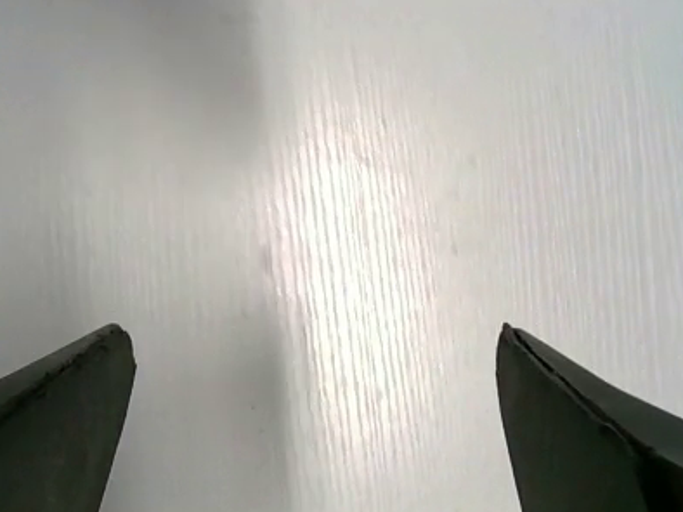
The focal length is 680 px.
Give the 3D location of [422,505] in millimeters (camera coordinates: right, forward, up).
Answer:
(35, 292, -108)

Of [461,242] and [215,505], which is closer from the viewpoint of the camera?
[215,505]

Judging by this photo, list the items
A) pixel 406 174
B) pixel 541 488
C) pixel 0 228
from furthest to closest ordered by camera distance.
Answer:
pixel 406 174 → pixel 0 228 → pixel 541 488

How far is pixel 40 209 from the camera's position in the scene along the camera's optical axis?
0.271 m

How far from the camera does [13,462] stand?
9.5 cm

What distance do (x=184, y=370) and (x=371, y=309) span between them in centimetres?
8.2

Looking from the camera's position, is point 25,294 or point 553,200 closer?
point 25,294

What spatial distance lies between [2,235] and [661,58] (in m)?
0.307

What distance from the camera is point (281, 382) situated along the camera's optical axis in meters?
0.284

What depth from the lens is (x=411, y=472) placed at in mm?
292

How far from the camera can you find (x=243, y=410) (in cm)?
28.0

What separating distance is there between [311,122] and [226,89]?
0.038 m

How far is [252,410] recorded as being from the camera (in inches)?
11.07

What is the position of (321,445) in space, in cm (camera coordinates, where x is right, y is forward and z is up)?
(-0.8, 28.5, -8.0)

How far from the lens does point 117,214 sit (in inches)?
10.88

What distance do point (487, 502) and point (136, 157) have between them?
0.212 m

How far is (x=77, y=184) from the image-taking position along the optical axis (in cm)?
27.4

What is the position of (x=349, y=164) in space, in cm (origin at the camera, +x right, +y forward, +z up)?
(0.3, 29.5, 4.0)

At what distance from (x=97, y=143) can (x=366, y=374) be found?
0.147 m

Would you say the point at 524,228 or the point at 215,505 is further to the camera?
the point at 524,228

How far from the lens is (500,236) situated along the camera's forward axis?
30.6 centimetres

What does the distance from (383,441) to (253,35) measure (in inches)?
7.18

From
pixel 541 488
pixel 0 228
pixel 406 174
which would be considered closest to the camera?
pixel 541 488
